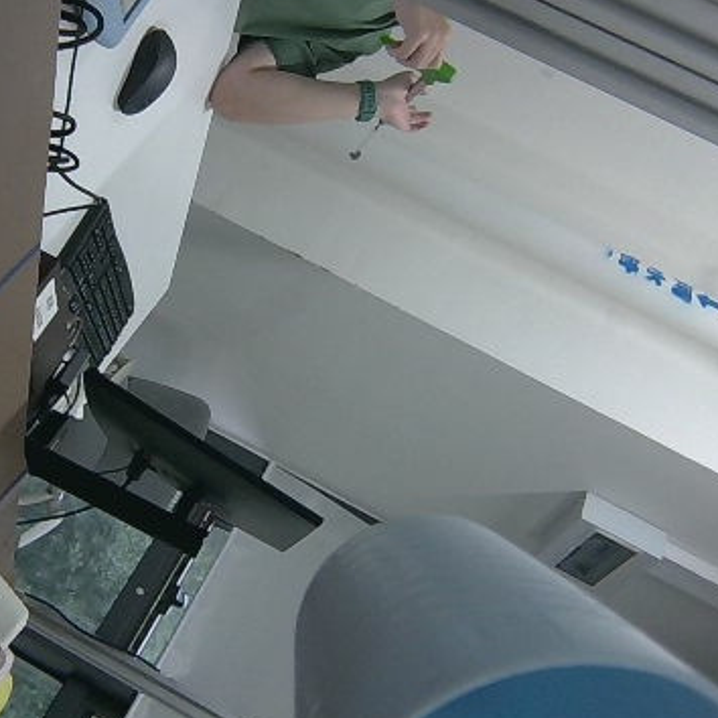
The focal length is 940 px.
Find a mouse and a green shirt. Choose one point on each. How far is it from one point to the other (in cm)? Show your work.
Mouse: pixel (153, 61), depth: about 111.1 cm
Green shirt: pixel (319, 15), depth: about 145.1 cm
Offset across the image: about 28.0 cm
Depth offset = 145.1 - 111.1 = 34.0 cm
Distance = sqrt(offset across the image^2 + depth offset^2) = sqrt(28.0^2 + 34.0^2) = 44.0 cm
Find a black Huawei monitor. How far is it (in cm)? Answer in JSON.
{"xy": [216, 481], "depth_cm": 113.6}
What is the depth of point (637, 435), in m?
2.358
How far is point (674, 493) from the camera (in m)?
2.437
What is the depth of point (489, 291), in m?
2.523
